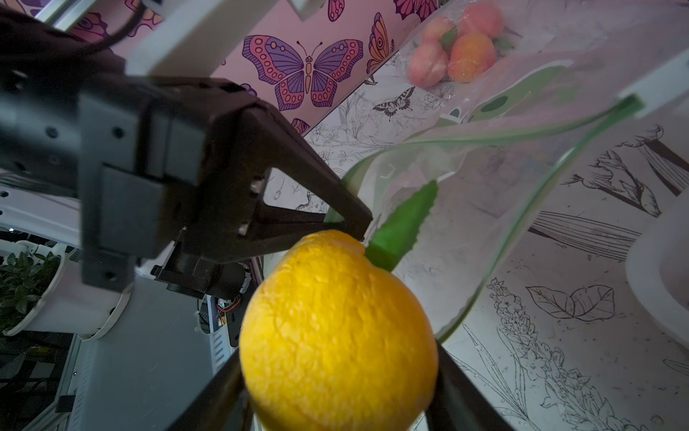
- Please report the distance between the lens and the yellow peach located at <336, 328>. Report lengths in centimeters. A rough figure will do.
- 7 cm
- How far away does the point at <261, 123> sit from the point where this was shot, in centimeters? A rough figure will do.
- 9 cm
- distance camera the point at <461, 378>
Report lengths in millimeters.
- 71 mm
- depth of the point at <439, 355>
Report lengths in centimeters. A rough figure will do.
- 8 cm
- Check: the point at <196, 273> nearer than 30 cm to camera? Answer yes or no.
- no
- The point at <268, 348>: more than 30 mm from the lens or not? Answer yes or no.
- yes
